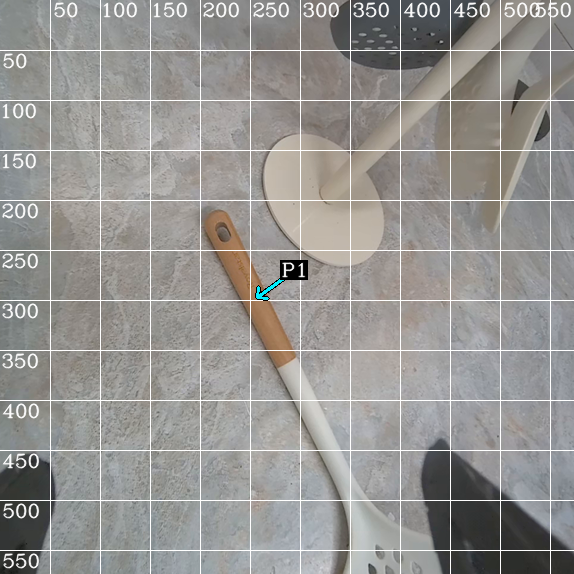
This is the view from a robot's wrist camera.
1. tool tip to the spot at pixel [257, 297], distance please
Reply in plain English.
I estimate 20.7 centimetres.
